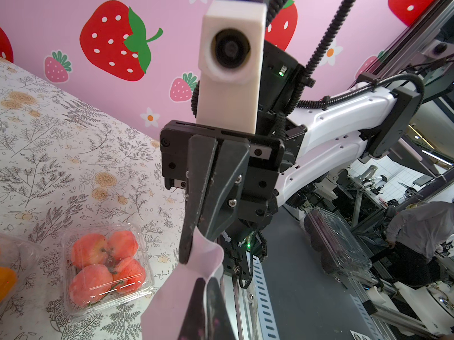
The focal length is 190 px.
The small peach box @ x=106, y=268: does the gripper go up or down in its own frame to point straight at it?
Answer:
down
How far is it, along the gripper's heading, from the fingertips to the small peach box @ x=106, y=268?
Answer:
9.6cm
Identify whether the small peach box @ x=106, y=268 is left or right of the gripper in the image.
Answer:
left
